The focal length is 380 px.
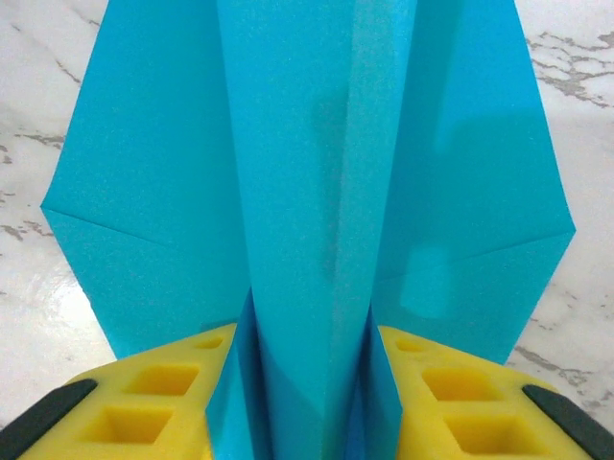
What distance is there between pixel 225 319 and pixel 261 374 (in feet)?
0.051

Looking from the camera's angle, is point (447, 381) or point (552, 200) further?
point (552, 200)

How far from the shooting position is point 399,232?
0.094m

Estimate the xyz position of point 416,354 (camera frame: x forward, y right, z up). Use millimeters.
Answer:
(75, 22, -25)

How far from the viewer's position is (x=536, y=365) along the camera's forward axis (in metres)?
0.096

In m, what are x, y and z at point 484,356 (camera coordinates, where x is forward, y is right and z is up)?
(0.094, 0.045, -0.032)

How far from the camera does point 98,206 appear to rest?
0.301 feet

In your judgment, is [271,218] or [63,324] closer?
[271,218]

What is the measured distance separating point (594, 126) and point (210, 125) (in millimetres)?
102

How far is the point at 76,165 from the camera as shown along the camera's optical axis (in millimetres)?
92

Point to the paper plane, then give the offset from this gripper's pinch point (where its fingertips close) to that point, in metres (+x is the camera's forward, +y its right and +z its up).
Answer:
(307, 192), offset (-0.030, -0.001, 0.036)

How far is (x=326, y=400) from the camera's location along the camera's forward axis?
79mm

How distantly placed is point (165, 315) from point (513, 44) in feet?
0.360

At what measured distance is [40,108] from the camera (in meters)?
0.094

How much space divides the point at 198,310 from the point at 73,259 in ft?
0.108

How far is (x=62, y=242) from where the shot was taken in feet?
0.298

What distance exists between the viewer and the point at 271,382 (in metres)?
0.083
